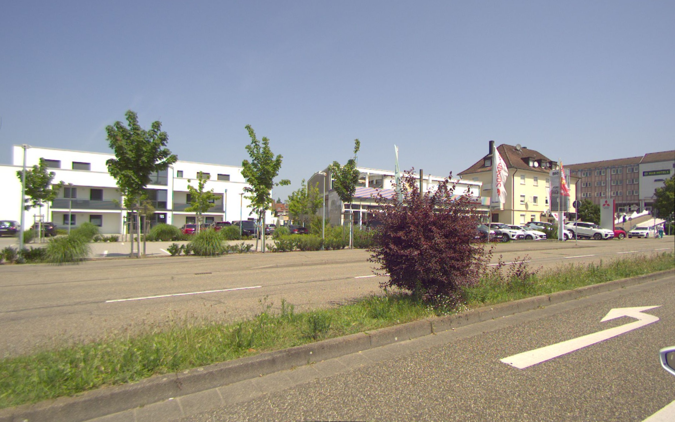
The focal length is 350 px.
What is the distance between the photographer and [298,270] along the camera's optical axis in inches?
421

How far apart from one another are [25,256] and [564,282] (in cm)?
1563

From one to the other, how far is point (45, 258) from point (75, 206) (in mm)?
33352

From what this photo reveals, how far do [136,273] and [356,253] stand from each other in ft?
27.2

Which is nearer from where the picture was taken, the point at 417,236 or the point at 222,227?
the point at 417,236

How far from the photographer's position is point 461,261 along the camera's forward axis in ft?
17.2

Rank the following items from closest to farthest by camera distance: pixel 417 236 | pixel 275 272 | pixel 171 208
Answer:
pixel 417 236, pixel 275 272, pixel 171 208

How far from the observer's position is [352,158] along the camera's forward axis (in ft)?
63.2

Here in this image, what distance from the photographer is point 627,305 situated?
19.7ft

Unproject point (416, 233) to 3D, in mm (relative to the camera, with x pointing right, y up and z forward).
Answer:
(1093, -270, 4946)

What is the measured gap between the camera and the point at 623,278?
8073 millimetres

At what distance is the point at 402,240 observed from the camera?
5.03 m

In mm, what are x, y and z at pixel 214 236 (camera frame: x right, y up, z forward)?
(-5200, -918, 14378)

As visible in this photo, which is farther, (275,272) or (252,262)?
(252,262)

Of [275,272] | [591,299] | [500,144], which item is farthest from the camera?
[500,144]

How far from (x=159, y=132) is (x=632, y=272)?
15166 mm

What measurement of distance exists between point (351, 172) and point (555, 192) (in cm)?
2201

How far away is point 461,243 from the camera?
16.2 feet

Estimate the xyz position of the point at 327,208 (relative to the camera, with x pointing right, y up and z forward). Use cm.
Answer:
(-121, 47, 3344)

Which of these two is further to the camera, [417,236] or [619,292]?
[619,292]

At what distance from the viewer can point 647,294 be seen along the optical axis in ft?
22.5

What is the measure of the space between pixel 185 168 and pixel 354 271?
42.3 m

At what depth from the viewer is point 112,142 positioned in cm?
1260
